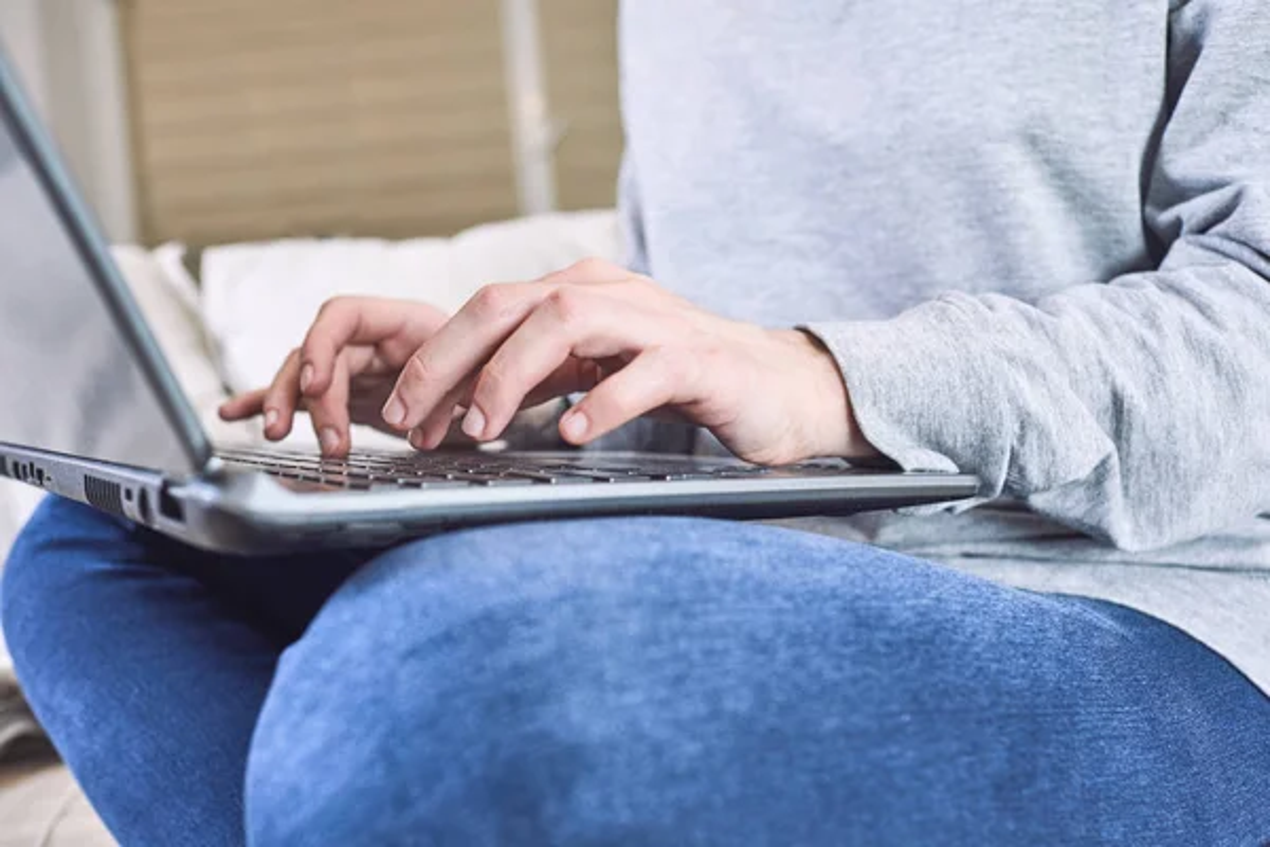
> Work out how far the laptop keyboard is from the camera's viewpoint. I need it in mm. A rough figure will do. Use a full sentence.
Relative to the camera, the laptop keyboard sits at a depth of 660 mm.
